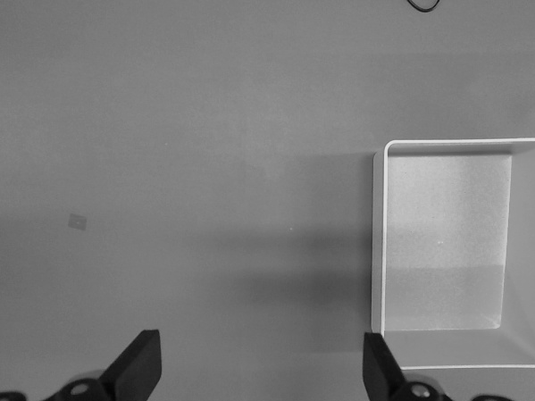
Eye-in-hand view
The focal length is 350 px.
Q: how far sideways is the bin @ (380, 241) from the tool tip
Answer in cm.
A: 15 centimetres to the right
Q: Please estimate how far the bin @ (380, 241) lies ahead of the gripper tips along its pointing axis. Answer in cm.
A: About 34 centimetres
